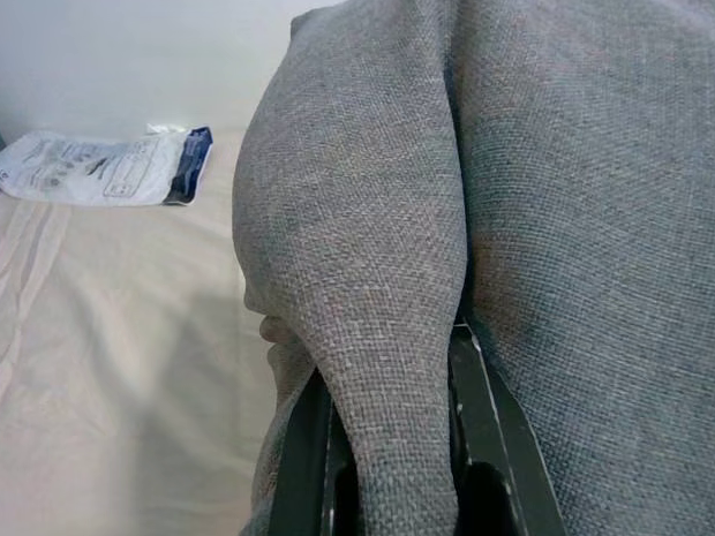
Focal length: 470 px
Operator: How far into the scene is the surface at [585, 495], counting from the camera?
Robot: Around 7.2cm
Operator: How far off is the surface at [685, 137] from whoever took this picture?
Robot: Around 10.2cm
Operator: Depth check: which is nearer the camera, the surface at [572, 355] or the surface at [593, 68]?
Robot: The surface at [572, 355]
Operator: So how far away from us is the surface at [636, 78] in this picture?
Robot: Around 10.8cm
